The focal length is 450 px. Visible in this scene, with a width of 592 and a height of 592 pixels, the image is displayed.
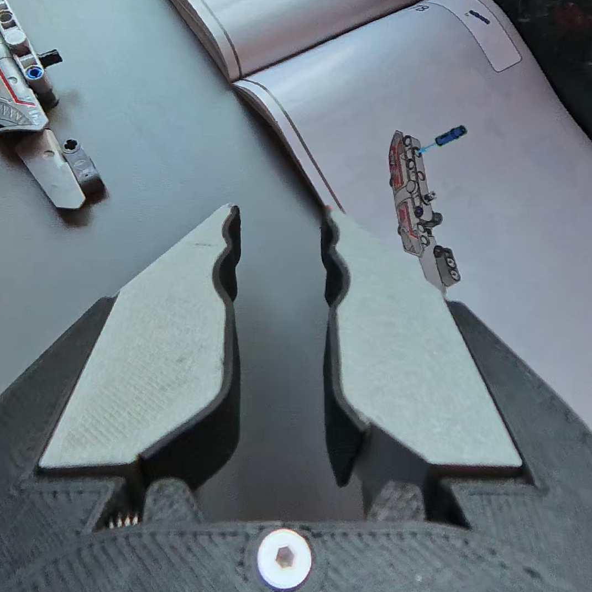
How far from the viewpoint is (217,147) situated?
0.588 feet

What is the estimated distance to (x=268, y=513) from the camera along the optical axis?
0.479ft

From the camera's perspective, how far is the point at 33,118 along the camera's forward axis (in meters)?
0.156

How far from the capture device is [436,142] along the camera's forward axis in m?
0.185

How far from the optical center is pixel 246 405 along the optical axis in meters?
0.154

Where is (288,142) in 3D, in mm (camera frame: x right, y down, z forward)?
(-4, -61, 170)

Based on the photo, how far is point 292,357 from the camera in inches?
6.29

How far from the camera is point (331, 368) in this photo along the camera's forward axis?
80 mm

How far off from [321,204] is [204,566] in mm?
144

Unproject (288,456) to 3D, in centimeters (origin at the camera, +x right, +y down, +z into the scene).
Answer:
(-0.3, 5.1, 15.1)

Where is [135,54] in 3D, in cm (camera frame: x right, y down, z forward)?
(-7.2, -10.8, 18.7)

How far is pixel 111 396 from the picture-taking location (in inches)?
2.92

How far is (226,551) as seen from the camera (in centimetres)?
5.3
